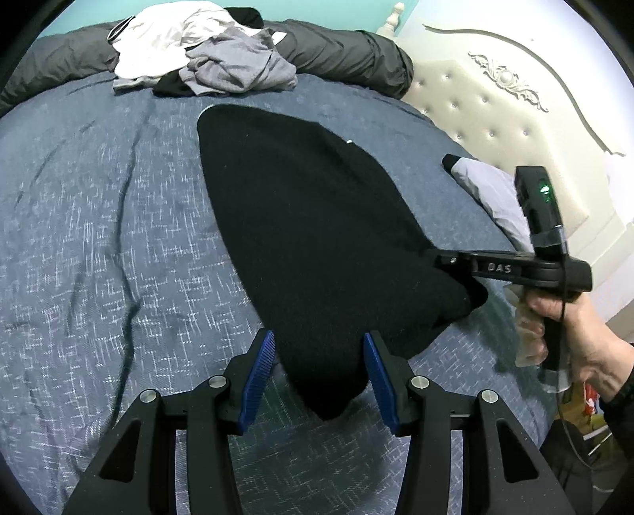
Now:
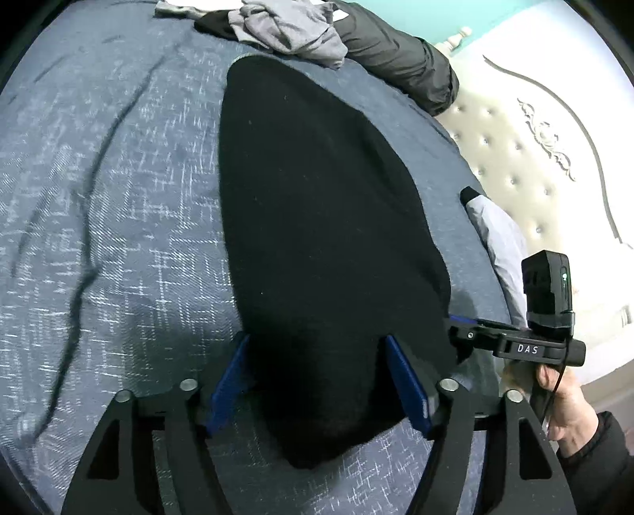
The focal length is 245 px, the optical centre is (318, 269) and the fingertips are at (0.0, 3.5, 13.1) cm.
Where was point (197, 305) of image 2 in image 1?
[219, 310]
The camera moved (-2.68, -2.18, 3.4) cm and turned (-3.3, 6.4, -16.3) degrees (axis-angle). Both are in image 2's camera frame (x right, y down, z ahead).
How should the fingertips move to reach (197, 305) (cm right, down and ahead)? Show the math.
Match in image 1: (219, 310)
Lens distortion: small
Without the rotation = (219, 310) rotated by (3.3, -6.4, 16.3) degrees = (180, 263)
Disparity in y = 263 - 305 = -42 px
Pixels from centre = 263 - 269 = -6 px
Depth = (focal length * move down - pixels from centre * move ahead) / disparity = (245 * (-2.18) - (-6) * 3.4) / (-42) = (-534.1 - (-20.4)) / (-42) = -513.7 / (-42) = 12.2 cm
Right of the camera ≈ -6.6 cm
Down from the camera ≈ 2.0 cm
Offset = (right, down, depth) - fingertips = (-6.6, 2.0, 12.2) - (0.0, 3.5, 13.1) = (-6.6, -1.5, -0.9) cm
Between the fingers? no
